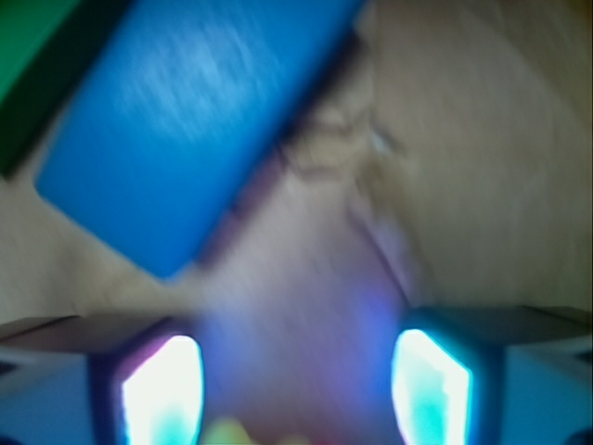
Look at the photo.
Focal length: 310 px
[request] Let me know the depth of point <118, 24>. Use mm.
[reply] 64 mm
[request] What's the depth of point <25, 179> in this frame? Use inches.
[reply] 2.7 in
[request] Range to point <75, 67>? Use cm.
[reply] 6.3 cm
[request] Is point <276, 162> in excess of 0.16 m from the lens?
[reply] No
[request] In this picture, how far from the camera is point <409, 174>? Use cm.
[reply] 6.2 cm
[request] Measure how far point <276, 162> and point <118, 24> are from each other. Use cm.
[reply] 4.7 cm
